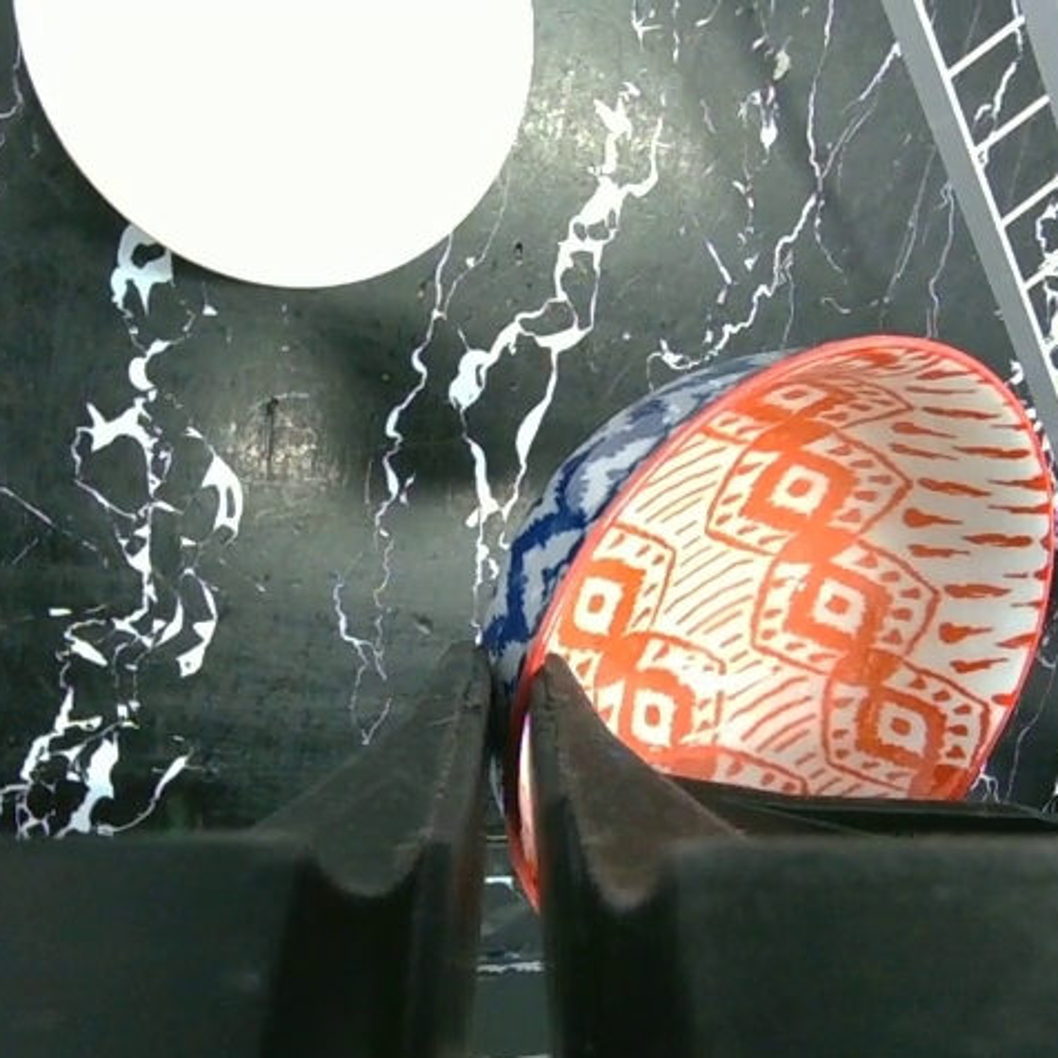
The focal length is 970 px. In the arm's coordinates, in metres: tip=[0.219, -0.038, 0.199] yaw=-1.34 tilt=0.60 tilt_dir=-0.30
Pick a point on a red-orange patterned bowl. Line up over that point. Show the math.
Red-orange patterned bowl: pixel (792, 623)
Going straight down, the gripper lands at: (330, 402)
Gap right in the picture: about 0.067 m
Gap up in the picture: about -0.015 m
Picture right, in the arm's axes = (cos(yaw), sin(yaw)) = (cos(-1.34), sin(-1.34)) = (0.229, -0.973)
Picture up, in the arm's axes = (-sin(yaw), cos(yaw)) = (0.973, 0.229)
Move = gap right * picture right + gap up * picture up = 0.067 * (0.229, -0.973) + (-0.015) * (0.973, 0.229) = (0.001, -0.069) m
Goal = tip + move = (0.219, -0.038) + (0.001, -0.069) = (0.220, -0.107) m
Distance to move = sqrt(0.001^2 + (-0.069)^2) = 0.069 m
Lined up already (within 0.02 m)? 0.069 >= 0.02, so no
